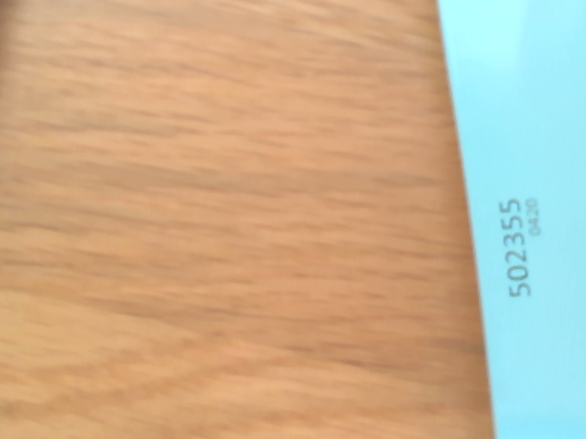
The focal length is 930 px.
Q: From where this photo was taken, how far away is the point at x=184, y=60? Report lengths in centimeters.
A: ~15.1 cm
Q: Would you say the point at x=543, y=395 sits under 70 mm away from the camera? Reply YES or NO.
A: NO
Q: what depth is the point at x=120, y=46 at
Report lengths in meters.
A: ~0.151 m
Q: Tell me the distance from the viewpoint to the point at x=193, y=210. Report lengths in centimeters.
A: ~15.1 cm
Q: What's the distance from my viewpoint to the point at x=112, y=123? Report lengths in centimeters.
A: ~15.1 cm
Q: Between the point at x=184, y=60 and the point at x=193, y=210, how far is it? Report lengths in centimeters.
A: ~2.4 cm
